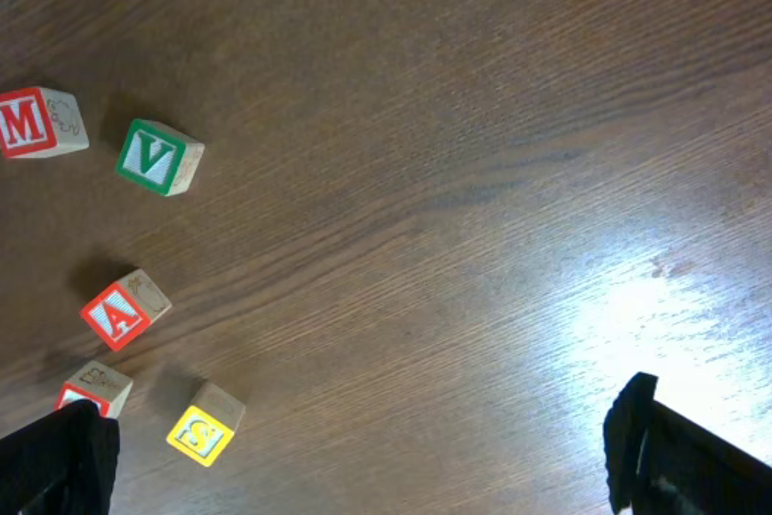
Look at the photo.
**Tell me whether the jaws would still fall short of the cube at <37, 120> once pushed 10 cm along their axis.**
yes

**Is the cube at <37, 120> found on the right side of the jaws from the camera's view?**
no

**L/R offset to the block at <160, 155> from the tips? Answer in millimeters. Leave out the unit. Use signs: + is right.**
-90

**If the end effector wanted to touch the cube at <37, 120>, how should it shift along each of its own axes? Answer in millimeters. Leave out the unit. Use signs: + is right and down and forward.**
-152, -35, 171

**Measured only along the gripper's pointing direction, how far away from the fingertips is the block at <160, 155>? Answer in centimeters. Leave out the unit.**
16.6

